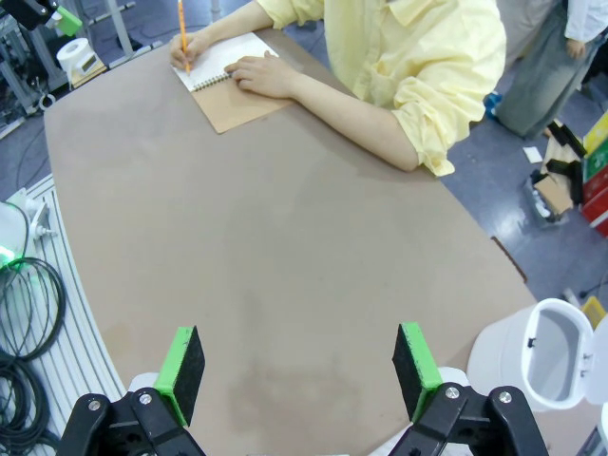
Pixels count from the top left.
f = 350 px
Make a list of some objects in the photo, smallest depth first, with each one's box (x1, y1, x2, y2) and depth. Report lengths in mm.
white plastic bin: [467, 298, 608, 411]; 394 mm
spiral notebook: [174, 33, 293, 133]; 613 mm
brown cardboard box: [534, 176, 573, 215]; 1535 mm
red box: [582, 187, 608, 238]; 1582 mm
white paper card: [522, 146, 542, 163]; 1852 mm

